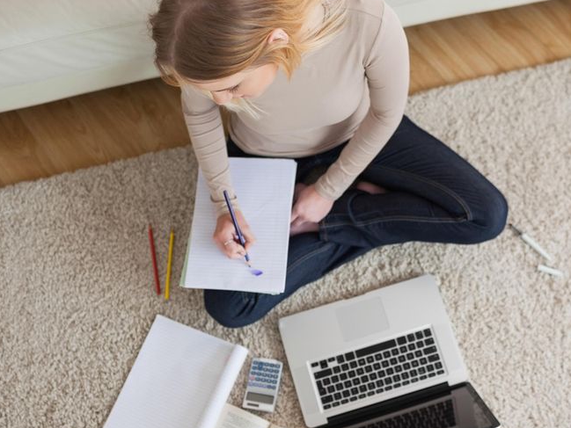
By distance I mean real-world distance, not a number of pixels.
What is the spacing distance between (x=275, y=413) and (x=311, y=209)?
463mm

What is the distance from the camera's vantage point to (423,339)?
1298mm

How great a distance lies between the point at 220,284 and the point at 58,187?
56 centimetres

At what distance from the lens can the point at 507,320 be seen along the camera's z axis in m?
1.33

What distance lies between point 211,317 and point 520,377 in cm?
71

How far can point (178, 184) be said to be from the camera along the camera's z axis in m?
1.50

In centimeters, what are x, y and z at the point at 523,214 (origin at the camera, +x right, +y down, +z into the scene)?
(57, 0, 140)

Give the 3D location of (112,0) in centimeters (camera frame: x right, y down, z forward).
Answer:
(-33, -41, 118)

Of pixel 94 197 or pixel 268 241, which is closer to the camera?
pixel 268 241

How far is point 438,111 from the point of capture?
149 centimetres

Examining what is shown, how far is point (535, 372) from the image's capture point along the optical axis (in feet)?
4.25

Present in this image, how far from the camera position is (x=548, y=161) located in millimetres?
1426

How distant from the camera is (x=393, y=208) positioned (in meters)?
1.25

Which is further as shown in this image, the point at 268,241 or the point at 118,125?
the point at 118,125

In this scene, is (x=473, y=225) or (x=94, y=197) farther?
(x=94, y=197)

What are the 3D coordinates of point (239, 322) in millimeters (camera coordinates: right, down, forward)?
(-100, 240, 1322)

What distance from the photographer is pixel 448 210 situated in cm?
123

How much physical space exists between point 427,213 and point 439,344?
0.30 m

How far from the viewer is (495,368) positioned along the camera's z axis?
4.28 ft

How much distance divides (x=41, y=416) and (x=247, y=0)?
3.54 feet

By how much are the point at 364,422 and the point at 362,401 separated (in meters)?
0.04
